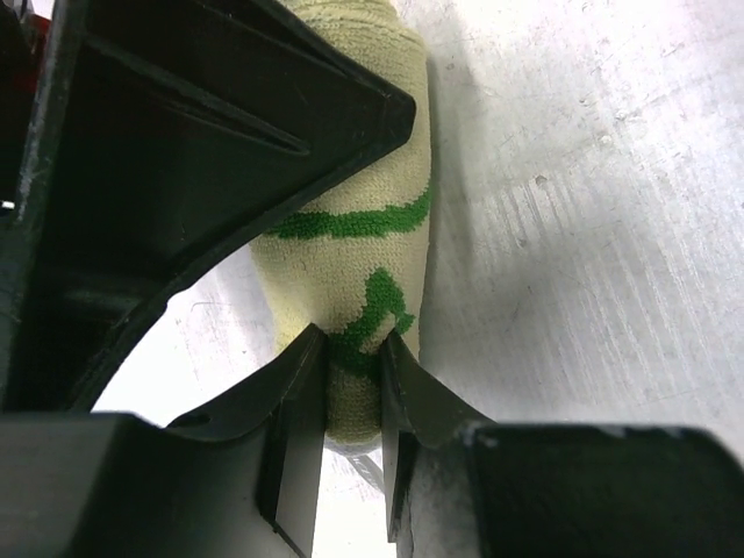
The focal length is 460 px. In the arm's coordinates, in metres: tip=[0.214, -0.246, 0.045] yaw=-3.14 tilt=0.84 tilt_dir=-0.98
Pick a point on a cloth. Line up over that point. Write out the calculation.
Cloth: pixel (348, 349)
Where the gripper would land: (407, 311)
Error right in the picture ≈ 0.008 m (measured in the arm's xy plane; from this camera angle, the point appears left of the landing spot)
Error up in the picture ≈ 0.002 m
Picture right, in the arm's axes = (cos(yaw), sin(yaw)) = (cos(-3.14), sin(-3.14)) = (-1.000, -0.002)
Picture up, in the arm's axes = (-sin(yaw), cos(yaw)) = (0.002, -1.000)
Move = error right × picture right + error up × picture up = 0.008 × (-1.000, -0.002) + 0.002 × (0.002, -1.000) = (-0.008, -0.002) m
Goal = tip + move = (0.214, -0.246) + (-0.008, -0.002) = (0.206, -0.248) m
Length of the move = √((-0.008)² + (-0.002)²) = 0.008 m
Already lined up (within 0.02 m)? 0.008 < 0.02, so yes
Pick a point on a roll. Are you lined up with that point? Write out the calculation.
Roll: pixel (348, 251)
Where the gripper would land: (407, 311)
Error right in the picture ≈ 0.007 m (measured in the arm's xy plane; from this camera angle, the point appears left of the landing spot)
Error up in the picture ≈ 0.030 m
Picture right, in the arm's axes = (cos(yaw), sin(yaw)) = (cos(-3.14), sin(-3.14)) = (-1.000, -0.002)
Picture up, in the arm's axes = (-sin(yaw), cos(yaw)) = (0.002, -1.000)
Move = error right × picture right + error up × picture up = 0.007 × (-1.000, -0.002) + 0.030 × (0.002, -1.000) = (-0.007, -0.030) m
Goal = tip + move = (0.214, -0.246) + (-0.007, -0.030) = (0.207, -0.276) m
Length of the move = √((-0.007)² + (-0.030)²) = 0.031 m
Lined up (within 0.02 m)? 0.031 ≥ 0.02, so no
